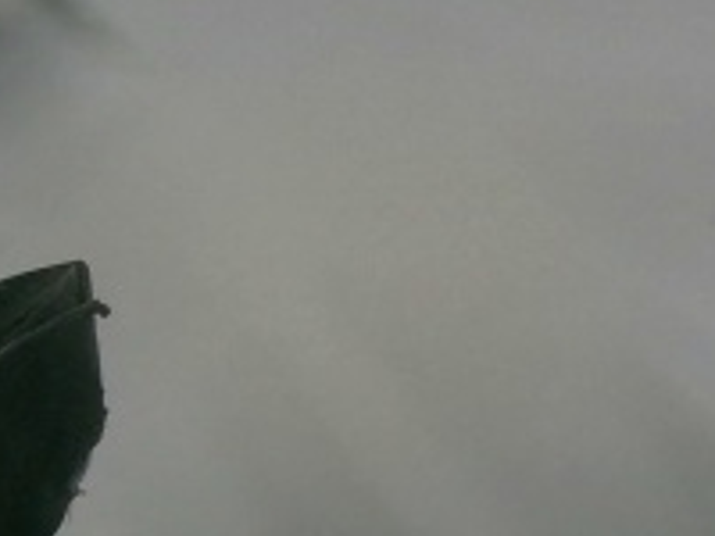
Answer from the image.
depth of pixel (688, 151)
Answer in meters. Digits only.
0.260

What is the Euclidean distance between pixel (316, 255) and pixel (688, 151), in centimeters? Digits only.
13.2

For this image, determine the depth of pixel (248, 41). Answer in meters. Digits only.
0.331

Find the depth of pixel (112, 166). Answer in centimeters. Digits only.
28.3

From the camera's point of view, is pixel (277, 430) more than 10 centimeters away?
Yep

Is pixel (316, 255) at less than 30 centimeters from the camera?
Yep

